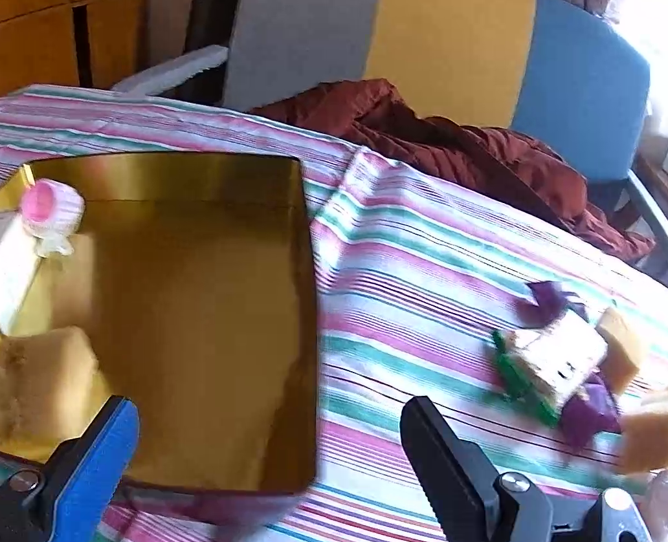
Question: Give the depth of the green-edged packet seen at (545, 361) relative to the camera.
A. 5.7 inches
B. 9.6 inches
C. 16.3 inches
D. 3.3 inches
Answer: B. 9.6 inches

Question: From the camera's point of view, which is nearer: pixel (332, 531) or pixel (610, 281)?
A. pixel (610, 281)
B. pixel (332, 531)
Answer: B. pixel (332, 531)

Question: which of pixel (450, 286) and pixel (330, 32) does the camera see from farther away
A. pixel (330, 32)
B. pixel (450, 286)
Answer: A. pixel (330, 32)

